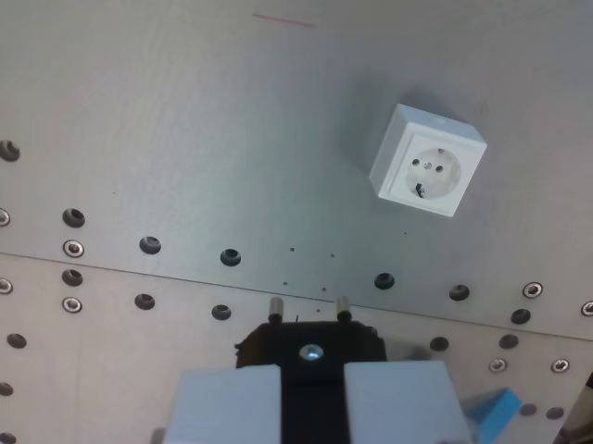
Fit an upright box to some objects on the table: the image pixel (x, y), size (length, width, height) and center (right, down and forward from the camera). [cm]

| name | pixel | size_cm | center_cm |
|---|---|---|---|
| white power socket | [424, 160] | [6.3, 6.2, 5.3] | [9.6, -5.0, 42.8] |

